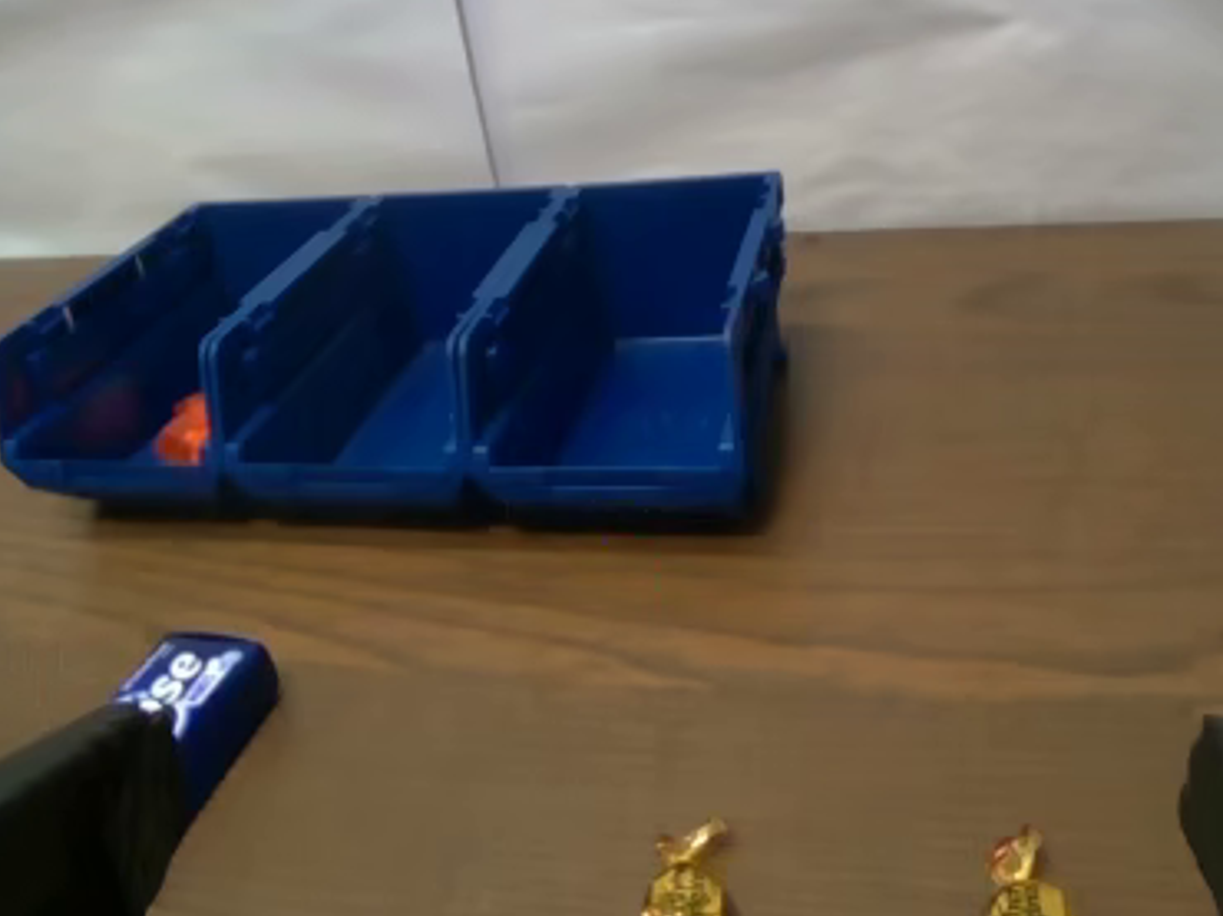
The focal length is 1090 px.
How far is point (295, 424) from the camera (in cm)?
43.8
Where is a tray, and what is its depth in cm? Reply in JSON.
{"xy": [408, 355], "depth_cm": 52.3}
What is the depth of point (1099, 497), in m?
0.386
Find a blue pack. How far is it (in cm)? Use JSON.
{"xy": [199, 699], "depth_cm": 31.8}
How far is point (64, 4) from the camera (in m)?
0.638
